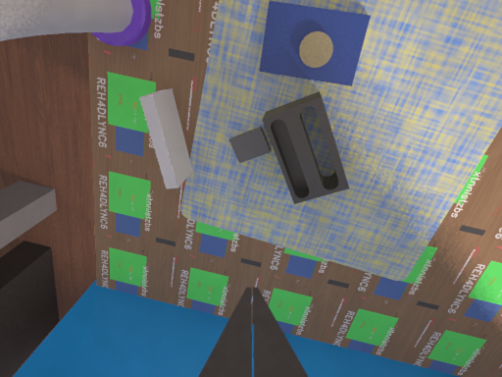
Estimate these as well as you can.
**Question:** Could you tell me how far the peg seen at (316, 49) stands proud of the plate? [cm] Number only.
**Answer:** 1

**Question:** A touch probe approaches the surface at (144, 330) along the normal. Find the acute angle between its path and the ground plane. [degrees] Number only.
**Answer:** 0

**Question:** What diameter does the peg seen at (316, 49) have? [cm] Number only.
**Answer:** 4

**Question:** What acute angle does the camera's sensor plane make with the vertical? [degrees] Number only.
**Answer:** 64

